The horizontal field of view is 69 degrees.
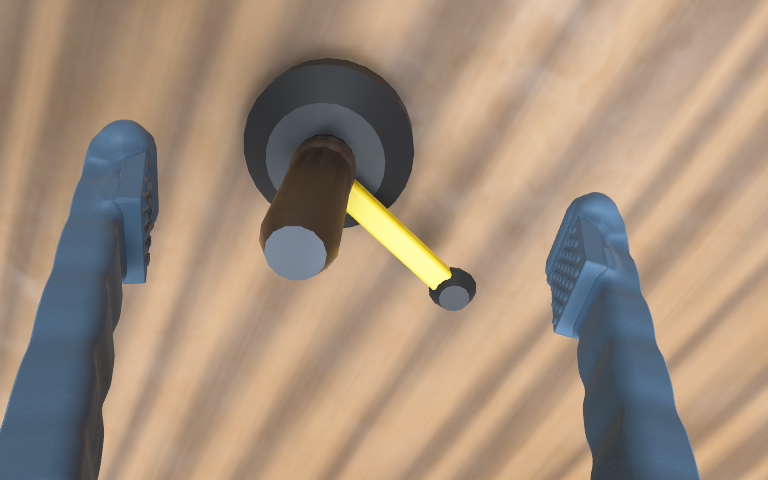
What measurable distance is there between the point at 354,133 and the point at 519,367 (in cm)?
20.8

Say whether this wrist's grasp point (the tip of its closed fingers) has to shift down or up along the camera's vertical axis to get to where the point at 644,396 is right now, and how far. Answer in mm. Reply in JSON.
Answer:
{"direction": "down", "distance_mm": 42}

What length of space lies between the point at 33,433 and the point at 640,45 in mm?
303

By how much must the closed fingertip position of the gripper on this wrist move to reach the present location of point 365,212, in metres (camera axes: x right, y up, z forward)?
(-0.003, 0.002, 0.099)

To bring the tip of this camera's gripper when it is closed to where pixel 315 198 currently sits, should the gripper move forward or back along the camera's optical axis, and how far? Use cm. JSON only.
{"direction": "forward", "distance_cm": 2.8}

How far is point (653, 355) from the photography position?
0.385 ft

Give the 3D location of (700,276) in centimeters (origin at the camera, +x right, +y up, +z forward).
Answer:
(19.7, -2.3, 34.7)

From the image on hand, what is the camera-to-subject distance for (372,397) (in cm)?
39.8

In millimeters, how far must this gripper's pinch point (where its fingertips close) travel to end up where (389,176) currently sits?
112

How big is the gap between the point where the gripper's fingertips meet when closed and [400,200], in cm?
15.2

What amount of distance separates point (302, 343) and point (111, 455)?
7.47 inches

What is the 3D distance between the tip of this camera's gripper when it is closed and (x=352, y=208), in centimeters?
9.8

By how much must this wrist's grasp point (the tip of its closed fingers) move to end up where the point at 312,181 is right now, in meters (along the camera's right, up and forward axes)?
(-0.022, 0.011, 0.040)

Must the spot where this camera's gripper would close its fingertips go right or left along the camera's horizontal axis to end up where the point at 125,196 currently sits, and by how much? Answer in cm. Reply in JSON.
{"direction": "left", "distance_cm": 5.5}

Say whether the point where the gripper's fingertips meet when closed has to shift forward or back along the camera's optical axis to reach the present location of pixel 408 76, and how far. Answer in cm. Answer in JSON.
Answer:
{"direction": "forward", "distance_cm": 11.8}

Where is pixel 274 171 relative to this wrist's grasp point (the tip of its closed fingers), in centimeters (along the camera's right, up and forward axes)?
(-5.0, 2.3, 10.6)

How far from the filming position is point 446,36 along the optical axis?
285 mm

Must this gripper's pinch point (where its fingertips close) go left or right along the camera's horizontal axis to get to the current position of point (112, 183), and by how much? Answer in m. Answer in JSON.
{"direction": "left", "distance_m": 0.060}

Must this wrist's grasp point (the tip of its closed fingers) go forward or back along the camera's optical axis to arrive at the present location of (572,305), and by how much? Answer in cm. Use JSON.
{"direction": "back", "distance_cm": 2.5}

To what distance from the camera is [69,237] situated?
0.379 feet
